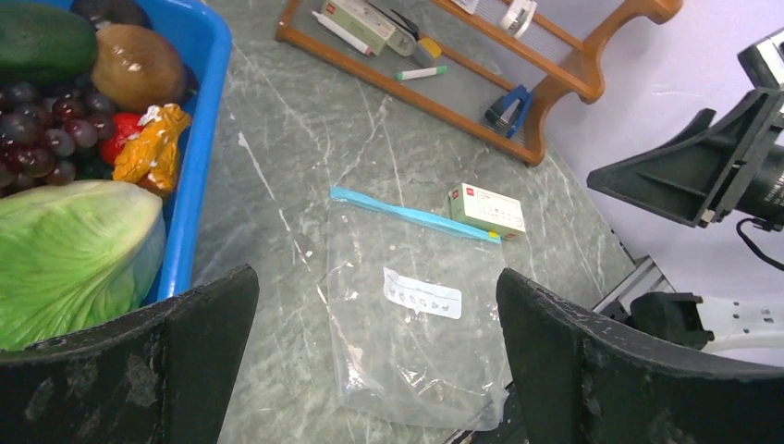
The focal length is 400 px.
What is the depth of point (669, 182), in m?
0.298
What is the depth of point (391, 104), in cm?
64.3
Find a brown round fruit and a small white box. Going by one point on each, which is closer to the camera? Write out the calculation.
Brown round fruit: pixel (137, 67), depth ≈ 33.6 cm
Small white box: pixel (487, 211), depth ≈ 58.3 cm
Depths: 33.6 < 58.3
Closer: brown round fruit
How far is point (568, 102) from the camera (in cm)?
82.3
